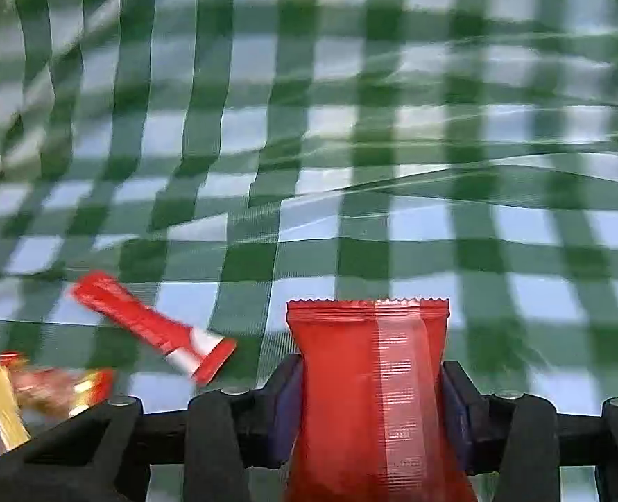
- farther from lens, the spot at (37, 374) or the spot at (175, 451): the spot at (37, 374)
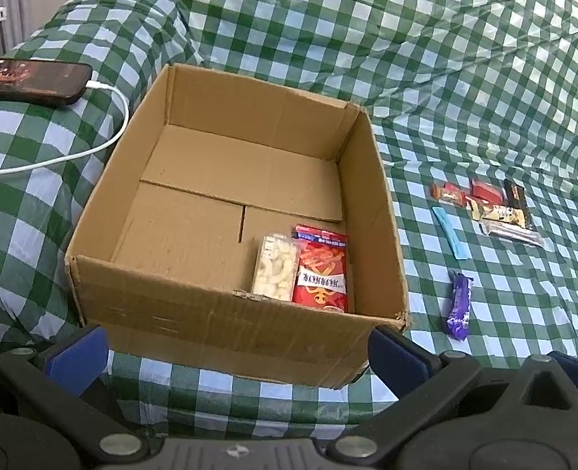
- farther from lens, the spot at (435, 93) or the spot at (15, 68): the spot at (435, 93)
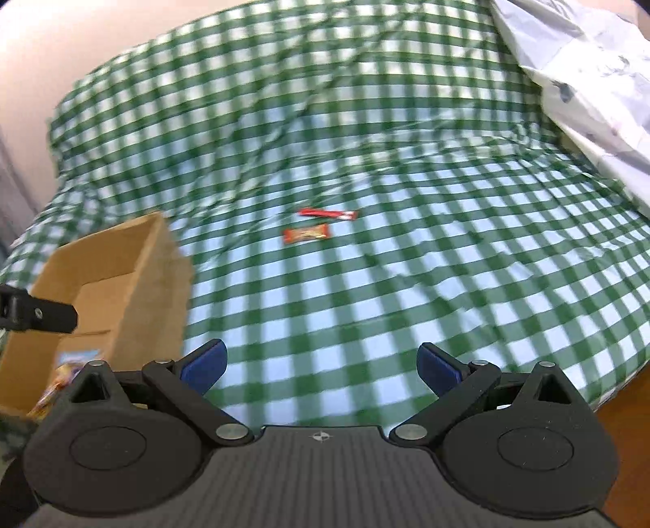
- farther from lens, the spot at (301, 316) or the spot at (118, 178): the spot at (118, 178)
